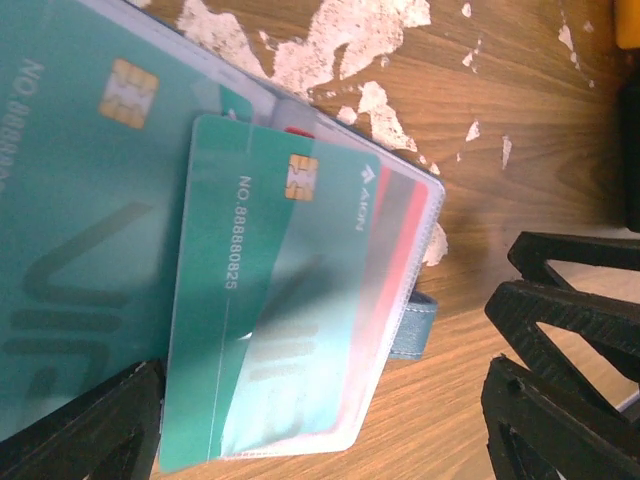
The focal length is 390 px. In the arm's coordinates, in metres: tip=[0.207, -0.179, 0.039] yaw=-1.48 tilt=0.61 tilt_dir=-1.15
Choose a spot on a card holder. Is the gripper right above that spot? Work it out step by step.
Card holder: at (290, 300)
Where the gripper would land: (287, 355)
Gap right in the picture ≈ 0.001 m
Gap up in the picture ≈ 0.016 m
Picture right, in the arm's axes = (cos(yaw), sin(yaw)) = (cos(-1.48), sin(-1.48)) = (0.091, -0.996)
Picture up, in the arm's axes = (-sin(yaw), cos(yaw)) = (0.996, 0.091)
Move = gap right * picture right + gap up * picture up = 0.001 * (0.091, -0.996) + 0.016 * (0.996, 0.091) = (0.016, 0.000) m
Target = tip + move = (0.207, -0.179) + (0.016, 0.000) = (0.223, -0.179) m
Distance to move = sqrt(0.016^2 + 0.000^2) = 0.016 m
Lined up (within 0.02 m)? 0.016 < 0.02, so yes
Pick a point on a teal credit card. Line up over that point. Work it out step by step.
Teal credit card: at (230, 300)
Where the gripper would land: (287, 355)
Gap right in the picture ≈ -0.015 m
Gap up in the picture ≈ 0.019 m
Picture right, in the arm's axes = (cos(yaw), sin(yaw)) = (cos(-1.48), sin(-1.48)) = (0.091, -0.996)
Picture up, in the arm's axes = (-sin(yaw), cos(yaw)) = (0.996, 0.091)
Move = gap right * picture right + gap up * picture up = -0.015 * (0.091, -0.996) + 0.019 * (0.996, 0.091) = (0.018, 0.017) m
Target = tip + move = (0.207, -0.179) + (0.018, 0.017) = (0.225, -0.162) m
Distance to move = sqrt(0.018^2 + 0.017^2) = 0.025 m
Lined up before moving (within 0.02 m)? 0.025 >= 0.02, so no
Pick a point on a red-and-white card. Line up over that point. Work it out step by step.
Red-and-white card: at (405, 250)
Where the gripper would land: (287, 355)
Gap right in the picture ≈ 0.044 m
Gap up in the picture ≈ 0.022 m
Picture right, in the arm's axes = (cos(yaw), sin(yaw)) = (cos(-1.48), sin(-1.48)) = (0.091, -0.996)
Picture up, in the arm's axes = (-sin(yaw), cos(yaw)) = (0.996, 0.091)
Move = gap right * picture right + gap up * picture up = 0.044 * (0.091, -0.996) + 0.022 * (0.996, 0.091) = (0.026, -0.042) m
Target = tip + move = (0.207, -0.179) + (0.026, -0.042) = (0.233, -0.221) m
Distance to move = sqrt(0.026^2 + (-0.042)^2) = 0.049 m
Lined up before moving (within 0.02 m)? 0.049 >= 0.02, so no
